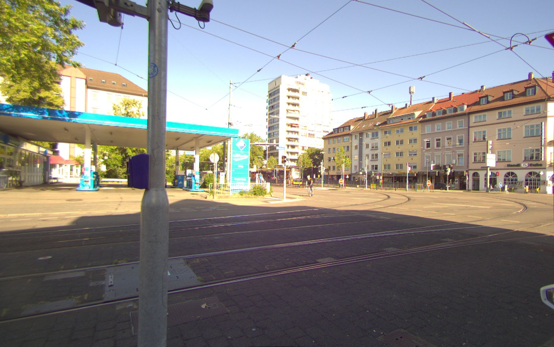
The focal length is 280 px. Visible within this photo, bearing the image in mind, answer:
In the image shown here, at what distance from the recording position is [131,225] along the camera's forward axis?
7466 mm

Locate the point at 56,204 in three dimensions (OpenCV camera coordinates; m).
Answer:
(-10.16, 1.25, 12.93)

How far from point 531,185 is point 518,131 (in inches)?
353

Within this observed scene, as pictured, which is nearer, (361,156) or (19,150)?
(19,150)

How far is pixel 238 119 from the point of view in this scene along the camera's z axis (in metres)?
30.6

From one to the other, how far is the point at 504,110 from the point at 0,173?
66630 millimetres

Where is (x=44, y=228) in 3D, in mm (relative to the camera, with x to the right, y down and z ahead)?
(-5751, 1247, 6973)

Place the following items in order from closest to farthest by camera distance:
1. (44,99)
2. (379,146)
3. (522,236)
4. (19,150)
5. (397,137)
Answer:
(522,236), (19,150), (44,99), (397,137), (379,146)

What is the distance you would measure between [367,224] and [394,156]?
66.1m

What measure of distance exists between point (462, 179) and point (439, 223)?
187ft

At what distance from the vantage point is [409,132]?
65435 millimetres

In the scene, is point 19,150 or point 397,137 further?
point 397,137

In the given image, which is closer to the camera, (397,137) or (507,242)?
(507,242)

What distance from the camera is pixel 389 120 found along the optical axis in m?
71.0

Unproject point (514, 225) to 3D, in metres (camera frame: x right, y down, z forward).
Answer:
(6.96, 1.43, 8.42)

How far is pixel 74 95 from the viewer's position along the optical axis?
159 ft

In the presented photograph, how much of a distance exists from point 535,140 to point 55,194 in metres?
62.2

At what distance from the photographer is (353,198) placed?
60.6 ft

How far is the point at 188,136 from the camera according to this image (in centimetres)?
2627

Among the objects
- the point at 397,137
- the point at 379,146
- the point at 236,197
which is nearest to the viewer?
the point at 236,197

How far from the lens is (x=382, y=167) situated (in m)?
72.0

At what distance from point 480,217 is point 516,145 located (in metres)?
50.5

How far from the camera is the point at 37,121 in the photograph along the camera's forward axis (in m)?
19.8
